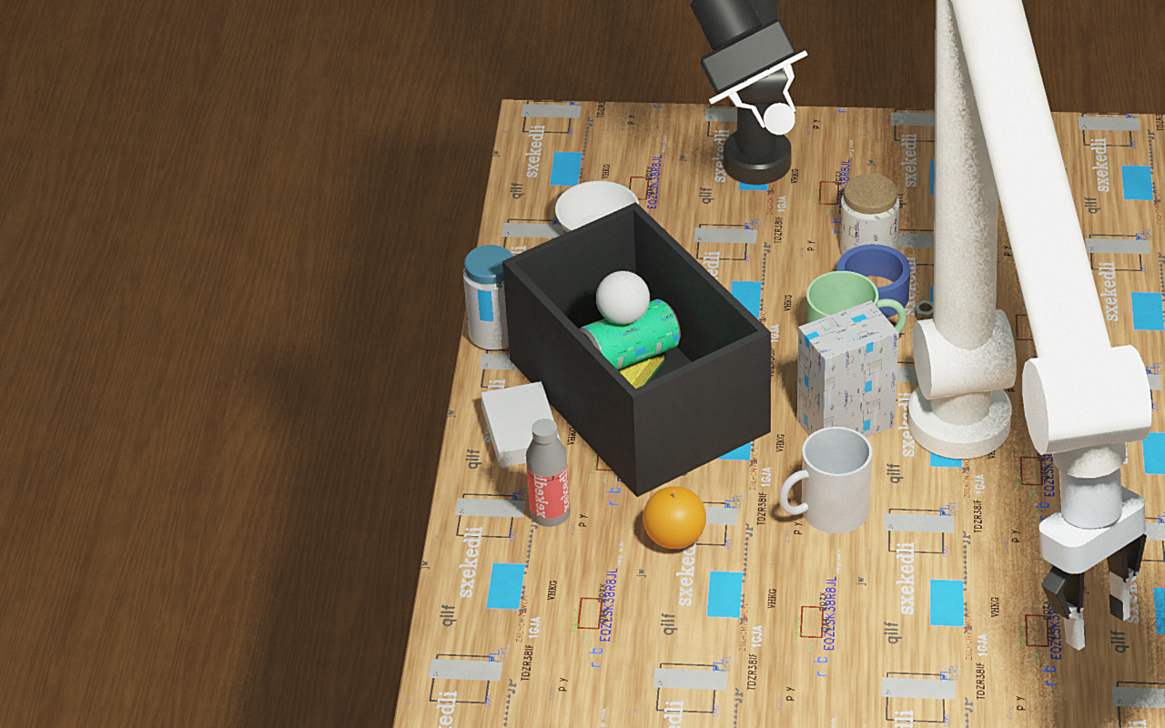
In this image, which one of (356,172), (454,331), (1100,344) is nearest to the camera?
(1100,344)

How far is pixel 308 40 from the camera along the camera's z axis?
17.330 ft

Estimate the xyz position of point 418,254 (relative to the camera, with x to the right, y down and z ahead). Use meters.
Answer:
(-0.275, -0.184, 4.834)

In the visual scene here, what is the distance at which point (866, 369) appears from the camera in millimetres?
3516

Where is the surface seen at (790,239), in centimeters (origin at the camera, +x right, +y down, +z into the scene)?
(27.9, -16.7, 387.7)

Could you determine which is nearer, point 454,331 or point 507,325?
point 507,325

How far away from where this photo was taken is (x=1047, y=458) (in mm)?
3558

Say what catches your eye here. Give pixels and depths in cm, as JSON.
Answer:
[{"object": "jar", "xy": [869, 212], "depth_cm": 376.1}, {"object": "cylinder", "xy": [778, 118], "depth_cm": 351.9}]

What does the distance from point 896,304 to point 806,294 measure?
0.378ft

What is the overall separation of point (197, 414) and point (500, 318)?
102.0cm

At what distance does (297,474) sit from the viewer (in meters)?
4.465

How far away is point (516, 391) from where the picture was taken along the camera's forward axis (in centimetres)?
364.2

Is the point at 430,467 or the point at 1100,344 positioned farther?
the point at 430,467

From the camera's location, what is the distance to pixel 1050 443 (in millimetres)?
2866

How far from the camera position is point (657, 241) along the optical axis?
11.966ft

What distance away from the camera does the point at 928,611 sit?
3383mm

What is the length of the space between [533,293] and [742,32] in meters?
0.410

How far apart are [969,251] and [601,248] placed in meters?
0.518
